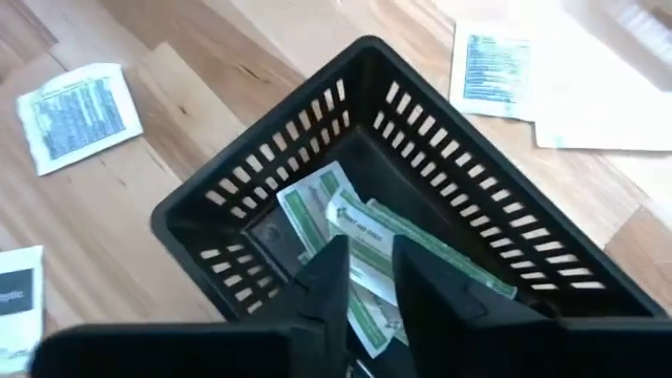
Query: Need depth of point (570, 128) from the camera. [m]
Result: It's about 0.189 m away.
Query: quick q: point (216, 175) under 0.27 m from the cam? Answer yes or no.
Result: Yes
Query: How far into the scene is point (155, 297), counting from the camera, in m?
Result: Maybe 0.167 m.
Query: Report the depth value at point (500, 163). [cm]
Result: That's 12.7 cm.
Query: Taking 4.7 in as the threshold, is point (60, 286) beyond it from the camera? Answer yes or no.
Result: Yes
